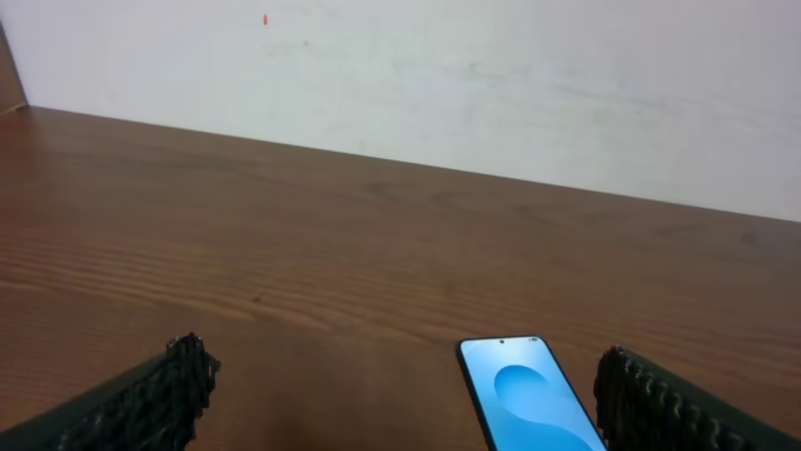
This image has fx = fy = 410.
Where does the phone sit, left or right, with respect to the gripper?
Right.
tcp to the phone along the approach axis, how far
121 mm.
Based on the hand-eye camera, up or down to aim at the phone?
Down.
